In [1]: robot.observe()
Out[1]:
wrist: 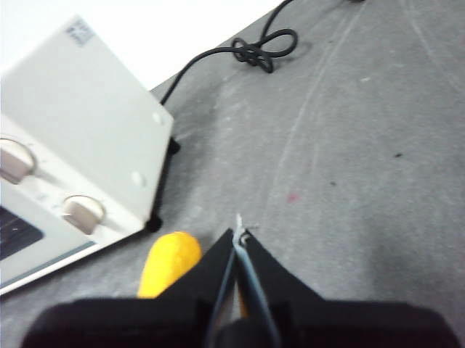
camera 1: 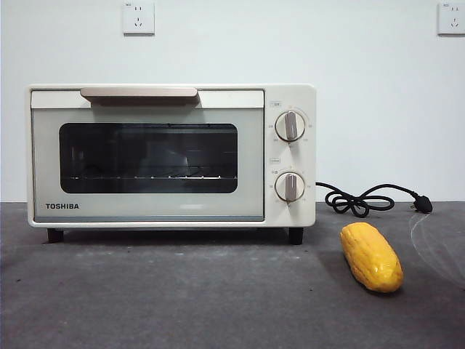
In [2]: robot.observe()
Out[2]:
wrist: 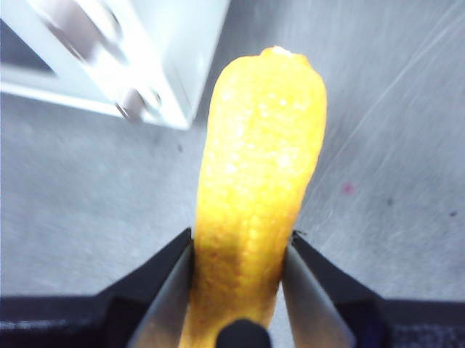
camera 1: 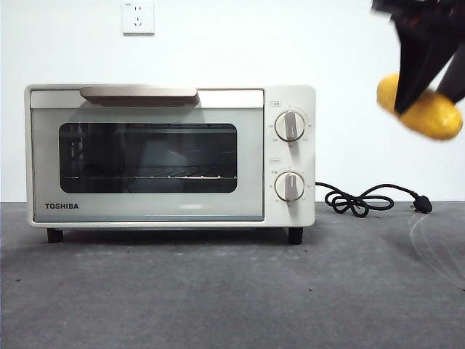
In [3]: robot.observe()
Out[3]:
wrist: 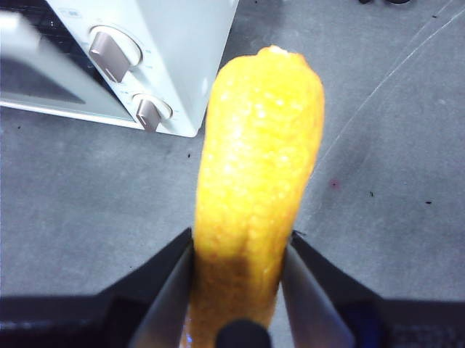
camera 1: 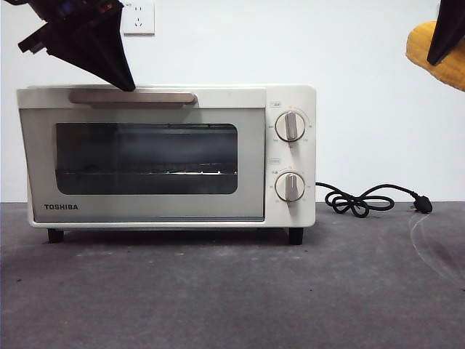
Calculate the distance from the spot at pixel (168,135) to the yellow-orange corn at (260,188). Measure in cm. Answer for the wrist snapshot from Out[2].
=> 24.0 cm
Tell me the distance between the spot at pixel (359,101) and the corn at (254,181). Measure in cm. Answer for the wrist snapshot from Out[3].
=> 31.9 cm
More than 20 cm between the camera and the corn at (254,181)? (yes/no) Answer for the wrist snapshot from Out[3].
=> no
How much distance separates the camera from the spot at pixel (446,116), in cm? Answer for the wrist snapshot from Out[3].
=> 35.6 cm
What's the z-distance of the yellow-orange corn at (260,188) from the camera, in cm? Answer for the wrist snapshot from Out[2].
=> 9.7 cm
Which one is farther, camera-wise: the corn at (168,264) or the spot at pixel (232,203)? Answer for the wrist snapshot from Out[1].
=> the spot at pixel (232,203)
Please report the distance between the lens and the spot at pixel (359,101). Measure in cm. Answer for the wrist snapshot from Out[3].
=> 37.3 cm
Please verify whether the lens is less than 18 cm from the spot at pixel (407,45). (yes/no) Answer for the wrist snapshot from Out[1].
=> no
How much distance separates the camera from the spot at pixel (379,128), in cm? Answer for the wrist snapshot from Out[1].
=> 28.4 cm
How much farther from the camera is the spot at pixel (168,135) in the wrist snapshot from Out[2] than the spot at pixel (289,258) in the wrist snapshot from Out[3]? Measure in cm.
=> 21.2 cm
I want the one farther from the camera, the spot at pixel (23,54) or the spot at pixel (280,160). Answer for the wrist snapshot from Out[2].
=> the spot at pixel (23,54)
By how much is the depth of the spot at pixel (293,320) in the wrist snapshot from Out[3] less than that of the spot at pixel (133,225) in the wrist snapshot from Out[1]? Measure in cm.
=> 22.0 cm
